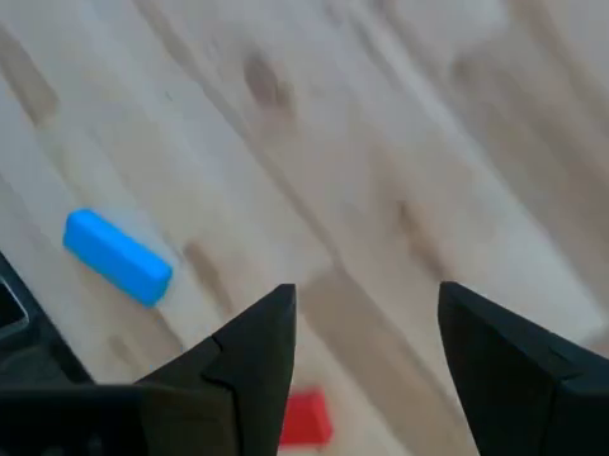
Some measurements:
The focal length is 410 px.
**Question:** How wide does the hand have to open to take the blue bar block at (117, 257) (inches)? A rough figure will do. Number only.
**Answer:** 1

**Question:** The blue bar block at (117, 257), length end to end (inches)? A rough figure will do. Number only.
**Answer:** 3

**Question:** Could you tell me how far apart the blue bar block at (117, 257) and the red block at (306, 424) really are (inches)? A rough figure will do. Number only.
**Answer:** 6

